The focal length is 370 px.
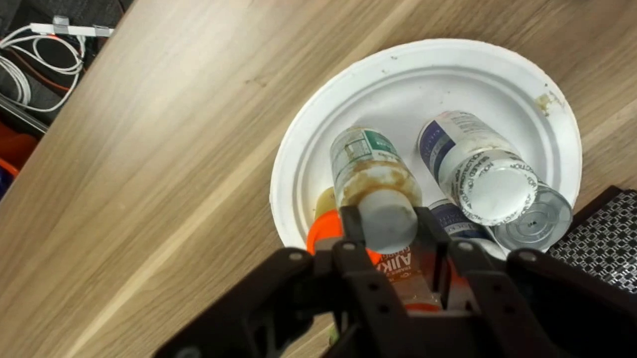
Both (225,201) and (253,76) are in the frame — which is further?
(225,201)

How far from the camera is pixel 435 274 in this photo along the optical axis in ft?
0.456

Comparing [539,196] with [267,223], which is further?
[267,223]

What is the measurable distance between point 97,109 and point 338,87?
174 mm

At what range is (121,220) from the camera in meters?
0.300

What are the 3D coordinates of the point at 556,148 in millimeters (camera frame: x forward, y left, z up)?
(245, -159, 22)

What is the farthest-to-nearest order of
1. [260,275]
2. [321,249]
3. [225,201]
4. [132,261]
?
[132,261] → [225,201] → [321,249] → [260,275]

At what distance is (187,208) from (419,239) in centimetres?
20.2

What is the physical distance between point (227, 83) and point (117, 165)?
0.362 feet

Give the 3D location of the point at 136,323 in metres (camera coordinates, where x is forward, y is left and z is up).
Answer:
(0.347, 0.175, -0.135)

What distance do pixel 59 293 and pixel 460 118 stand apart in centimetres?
37.1

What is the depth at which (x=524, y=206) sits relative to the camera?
0.620 feet

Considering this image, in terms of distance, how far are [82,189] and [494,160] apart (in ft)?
0.967

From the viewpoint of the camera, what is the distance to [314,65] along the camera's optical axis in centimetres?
24.5

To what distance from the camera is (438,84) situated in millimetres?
240

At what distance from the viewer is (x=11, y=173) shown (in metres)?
1.126

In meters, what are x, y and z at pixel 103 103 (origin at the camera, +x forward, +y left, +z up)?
(0.259, 0.154, 0.055)

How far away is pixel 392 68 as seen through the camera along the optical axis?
223 millimetres

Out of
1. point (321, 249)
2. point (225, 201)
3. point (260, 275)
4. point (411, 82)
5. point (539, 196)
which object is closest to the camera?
point (260, 275)

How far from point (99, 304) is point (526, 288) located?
1.179 ft

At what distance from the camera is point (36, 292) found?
13.16 inches

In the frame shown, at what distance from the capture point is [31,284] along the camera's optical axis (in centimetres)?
33.1
